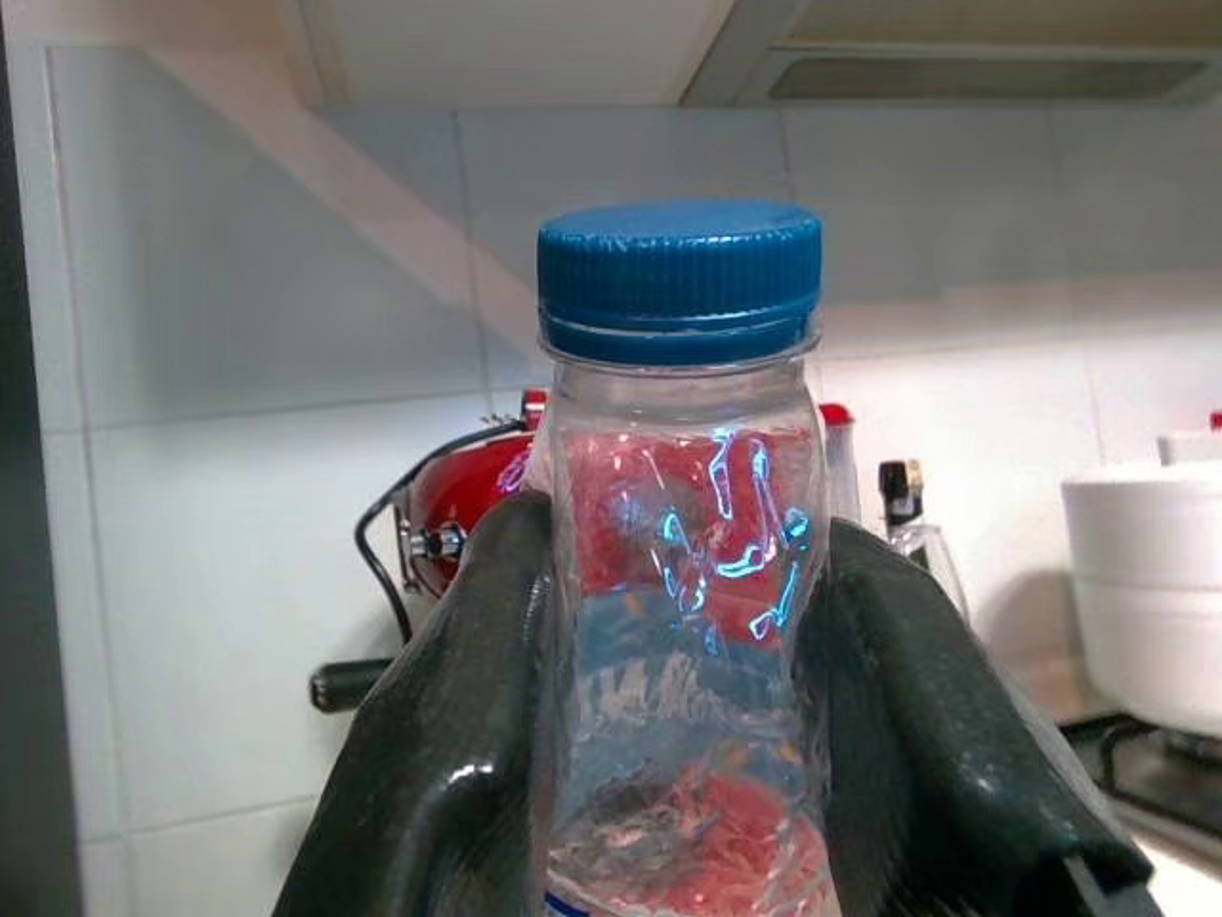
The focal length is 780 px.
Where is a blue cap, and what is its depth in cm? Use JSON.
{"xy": [680, 277], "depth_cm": 6.7}
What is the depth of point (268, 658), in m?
0.530
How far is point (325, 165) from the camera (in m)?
0.560
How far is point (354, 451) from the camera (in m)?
0.550
